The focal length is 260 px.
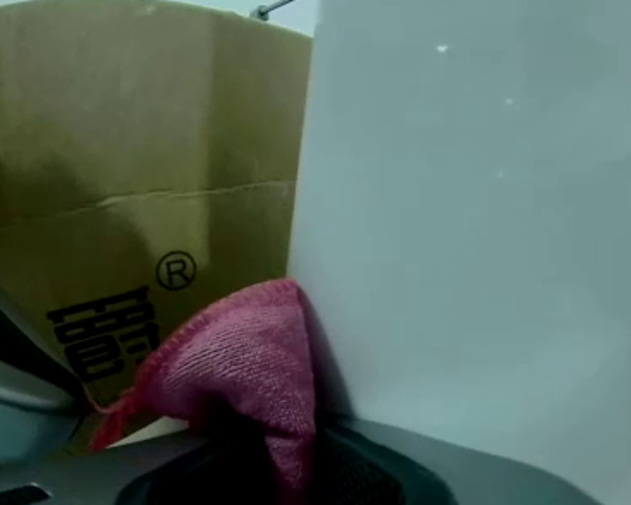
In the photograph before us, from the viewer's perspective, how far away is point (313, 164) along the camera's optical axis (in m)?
0.09

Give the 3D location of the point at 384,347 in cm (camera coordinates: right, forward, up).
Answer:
(2.1, 7.3, -2.8)

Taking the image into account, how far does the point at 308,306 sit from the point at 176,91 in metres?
0.15

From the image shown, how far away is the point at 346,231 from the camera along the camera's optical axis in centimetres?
8.1

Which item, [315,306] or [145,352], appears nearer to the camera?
[315,306]

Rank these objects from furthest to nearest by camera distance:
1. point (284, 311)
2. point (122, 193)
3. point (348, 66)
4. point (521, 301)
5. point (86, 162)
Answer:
point (122, 193)
point (86, 162)
point (284, 311)
point (348, 66)
point (521, 301)

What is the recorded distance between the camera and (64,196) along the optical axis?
11.7cm

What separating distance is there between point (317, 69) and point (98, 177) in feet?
0.47

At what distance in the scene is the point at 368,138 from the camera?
6.9 centimetres

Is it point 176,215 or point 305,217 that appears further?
point 176,215

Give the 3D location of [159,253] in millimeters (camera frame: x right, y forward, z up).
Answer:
(-116, 174, 1)

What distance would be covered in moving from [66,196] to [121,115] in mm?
60

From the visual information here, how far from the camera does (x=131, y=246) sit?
15.8cm

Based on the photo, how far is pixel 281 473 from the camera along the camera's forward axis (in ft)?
0.24

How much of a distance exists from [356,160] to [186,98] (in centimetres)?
13.8

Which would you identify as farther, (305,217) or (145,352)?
(145,352)

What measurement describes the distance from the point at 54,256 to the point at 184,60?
5.95 inches

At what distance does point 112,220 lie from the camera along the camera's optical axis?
0.14m

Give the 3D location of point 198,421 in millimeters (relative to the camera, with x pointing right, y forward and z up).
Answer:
(-48, 87, -69)

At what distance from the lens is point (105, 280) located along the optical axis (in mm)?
152

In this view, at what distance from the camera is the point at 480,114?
0.156 ft

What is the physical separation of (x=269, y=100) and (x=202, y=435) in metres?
0.21

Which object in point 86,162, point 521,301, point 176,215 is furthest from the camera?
point 176,215
